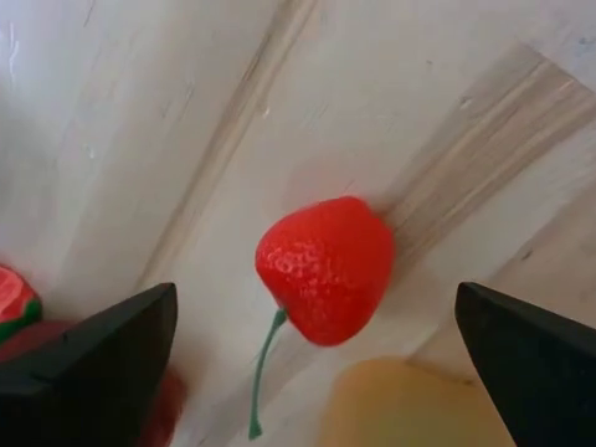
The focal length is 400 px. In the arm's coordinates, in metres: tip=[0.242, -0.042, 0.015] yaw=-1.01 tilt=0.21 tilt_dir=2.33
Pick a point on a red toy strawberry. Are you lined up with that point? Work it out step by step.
Red toy strawberry: at (325, 268)
Where the gripper would land: (320, 297)
Offset right in the image ≈ 0.001 m
Offset up in the image ≈ 0.009 m
Image right, in the arm's axes = (cos(yaw), sin(yaw)) = (cos(-1.01), sin(-1.01)) = (0.532, -0.847)
Image up, in the arm's axes = (-sin(yaw), cos(yaw)) = (0.847, 0.532)
Move = offset right * image right + offset up * image up = 0.001 * (0.532, -0.847) + 0.009 * (0.847, 0.532) = (0.008, 0.004) m
New position = tip + move = (0.242, -0.042) + (0.008, 0.004) = (0.250, -0.038) m
Length of the move = sqrt(0.008^2 + 0.004^2) = 0.009 m
Lined up (within 0.02 m)? 0.009 < 0.02, so yes
